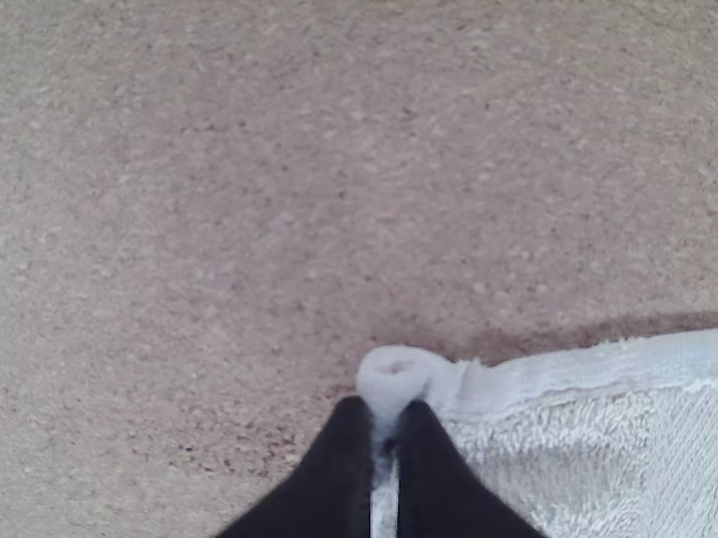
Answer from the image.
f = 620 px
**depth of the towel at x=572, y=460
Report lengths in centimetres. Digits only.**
12.5

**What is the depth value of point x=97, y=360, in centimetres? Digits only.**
10.6

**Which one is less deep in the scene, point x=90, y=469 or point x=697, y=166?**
point x=697, y=166

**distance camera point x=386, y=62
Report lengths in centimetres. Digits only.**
8.9

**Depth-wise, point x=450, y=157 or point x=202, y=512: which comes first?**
point x=450, y=157

